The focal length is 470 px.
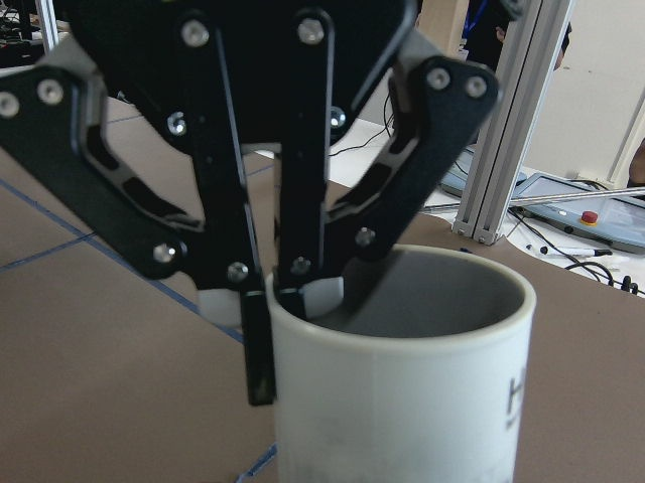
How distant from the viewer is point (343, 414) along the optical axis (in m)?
0.111

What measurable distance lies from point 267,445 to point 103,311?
0.245 m

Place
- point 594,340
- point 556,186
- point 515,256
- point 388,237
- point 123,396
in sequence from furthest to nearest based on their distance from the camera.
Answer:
point 556,186, point 515,256, point 594,340, point 123,396, point 388,237

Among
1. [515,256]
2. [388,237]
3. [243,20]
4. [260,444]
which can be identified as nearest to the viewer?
[243,20]

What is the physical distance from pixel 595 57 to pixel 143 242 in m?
2.529

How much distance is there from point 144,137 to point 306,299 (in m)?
0.943

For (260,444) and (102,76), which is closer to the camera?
(102,76)

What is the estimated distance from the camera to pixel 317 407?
11.5 centimetres

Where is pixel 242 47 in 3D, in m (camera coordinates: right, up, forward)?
(-0.018, 0.043, 0.104)

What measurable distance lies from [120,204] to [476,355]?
90mm

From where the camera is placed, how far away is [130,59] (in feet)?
0.337

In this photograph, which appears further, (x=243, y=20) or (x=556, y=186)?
(x=556, y=186)

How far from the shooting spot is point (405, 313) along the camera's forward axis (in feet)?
0.528

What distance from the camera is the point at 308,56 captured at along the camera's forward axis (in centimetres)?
10.5

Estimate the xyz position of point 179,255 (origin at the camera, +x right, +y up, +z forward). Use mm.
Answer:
(-37, -4, 120)

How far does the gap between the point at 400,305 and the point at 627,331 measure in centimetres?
52.2

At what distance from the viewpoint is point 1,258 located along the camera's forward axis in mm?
570

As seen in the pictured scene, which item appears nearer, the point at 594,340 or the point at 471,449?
the point at 471,449

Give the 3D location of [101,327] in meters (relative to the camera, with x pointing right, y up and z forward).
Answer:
(-0.230, -0.091, 0.482)

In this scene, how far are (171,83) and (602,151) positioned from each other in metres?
2.603

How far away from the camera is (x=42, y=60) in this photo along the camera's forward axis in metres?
0.105

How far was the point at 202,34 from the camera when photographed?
100mm

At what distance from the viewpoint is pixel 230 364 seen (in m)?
0.453
